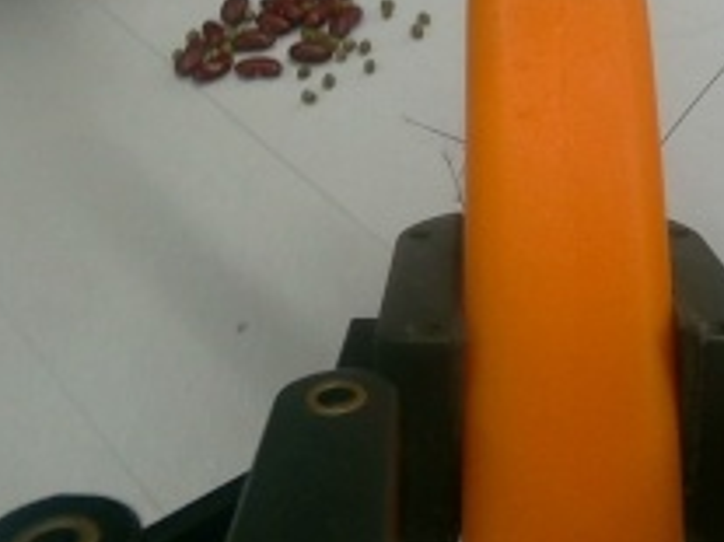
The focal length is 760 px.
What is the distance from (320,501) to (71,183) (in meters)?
0.224

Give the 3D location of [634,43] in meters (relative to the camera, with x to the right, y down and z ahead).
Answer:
(0.035, -0.029, 0.092)

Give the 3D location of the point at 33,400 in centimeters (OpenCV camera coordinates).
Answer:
(-8.6, 3.4, 21.9)

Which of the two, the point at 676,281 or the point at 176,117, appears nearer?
the point at 676,281

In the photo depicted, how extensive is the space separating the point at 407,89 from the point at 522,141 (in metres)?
0.187

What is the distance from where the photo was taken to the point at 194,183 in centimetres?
25.5

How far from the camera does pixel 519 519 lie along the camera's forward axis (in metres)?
0.075

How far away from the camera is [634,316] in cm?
7.9

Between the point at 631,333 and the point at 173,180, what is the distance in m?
0.203

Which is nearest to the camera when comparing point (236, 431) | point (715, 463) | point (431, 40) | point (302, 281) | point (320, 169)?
point (715, 463)

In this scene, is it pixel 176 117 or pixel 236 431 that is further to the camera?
pixel 176 117

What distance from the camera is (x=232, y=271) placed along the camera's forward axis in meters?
0.235

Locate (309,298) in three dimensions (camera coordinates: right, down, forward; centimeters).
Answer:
(-1.4, 0.8, 22.7)

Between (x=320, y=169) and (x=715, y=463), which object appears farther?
(x=320, y=169)

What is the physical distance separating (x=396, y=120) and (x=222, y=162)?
6.0 centimetres

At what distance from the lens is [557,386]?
3.06 inches

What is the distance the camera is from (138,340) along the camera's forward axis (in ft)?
0.740

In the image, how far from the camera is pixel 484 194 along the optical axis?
0.089 m

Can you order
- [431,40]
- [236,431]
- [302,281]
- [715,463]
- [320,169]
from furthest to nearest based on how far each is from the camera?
[431,40] → [320,169] → [302,281] → [236,431] → [715,463]

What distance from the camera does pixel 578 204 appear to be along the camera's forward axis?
0.085 meters

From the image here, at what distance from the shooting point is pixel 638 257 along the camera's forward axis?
0.082 meters

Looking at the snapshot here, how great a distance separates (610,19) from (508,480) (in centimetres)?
5.8
